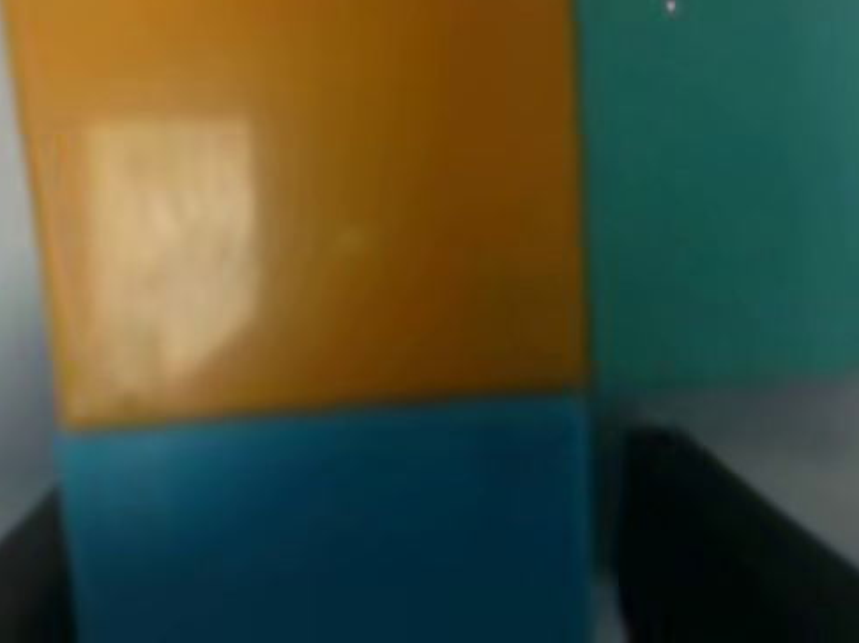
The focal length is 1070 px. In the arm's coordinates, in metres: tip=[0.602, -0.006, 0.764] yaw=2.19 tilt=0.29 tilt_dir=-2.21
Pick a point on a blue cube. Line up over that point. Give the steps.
Blue cube: pixel (327, 520)
Going straight down, the gripper lands at: (361, 488)
Error right in the image ≈ -0.002 m
Error up in the image ≈ 0.008 m (measured in the arm's xy plane; from this camera angle, the point appears below the landing spot)
Image right, in the arm's axes = (cos(yaw), sin(yaw)) = (cos(2.19), sin(2.19)) = (-0.580, 0.814)
Image up, in the arm's axes = (-sin(yaw), cos(yaw)) = (-0.814, -0.580)
Move = error right * image right + error up * image up = -0.002 * (-0.580, 0.814) + 0.008 * (-0.814, -0.580) = (-0.005, -0.006) m
Goal = tip + move = (0.602, -0.006) + (-0.005, -0.006) = (0.597, -0.012) m
Length of the move = sqrt((-0.005)^2 + (-0.006)^2) = 0.008 m
Already lined up (within 0.02 m)? 0.008 < 0.02, so yes
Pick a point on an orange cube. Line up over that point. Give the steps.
Orange cube: pixel (301, 112)
Going straight down, the gripper lands at: (361, 488)
Error right in the image ≈ -0.004 m
Error up in the image ≈ 0.042 m
Image right, in the arm's axes = (cos(yaw), sin(yaw)) = (cos(2.19), sin(2.19)) = (-0.580, 0.814)
Image up, in the arm's axes = (-sin(yaw), cos(yaw)) = (-0.814, -0.580)
Move = error right * image right + error up * image up = -0.004 * (-0.580, 0.814) + 0.042 * (-0.814, -0.580) = (-0.032, -0.028) m
Goal = tip + move = (0.602, -0.006) + (-0.032, -0.028) = (0.570, -0.034) m
Length of the move = sqrt((-0.032)^2 + (-0.028)^2) = 0.043 m
Already lined up (within 0.02 m)? 0.043 >= 0.02, so no
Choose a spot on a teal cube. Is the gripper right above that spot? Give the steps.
Teal cube: pixel (734, 96)
Going straight down, the gripper lands at: (361, 488)
Error right in the image ≈ 0.031 m
Error up in the image ≈ 0.044 m
Image right, in the arm's axes = (cos(yaw), sin(yaw)) = (cos(2.19), sin(2.19)) = (-0.580, 0.814)
Image up, in the arm's axes = (-sin(yaw), cos(yaw)) = (-0.814, -0.580)
Move = error right * image right + error up * image up = 0.031 * (-0.580, 0.814) + 0.044 * (-0.814, -0.580) = (-0.054, 0.000) m
Goal = tip + move = (0.602, -0.006) + (-0.054, 0.000) = (0.548, -0.006) m
Length of the move = sqrt((-0.054)^2 + 0.000^2) = 0.054 m
Lined up (within 0.02 m)? 0.054 >= 0.02, so no
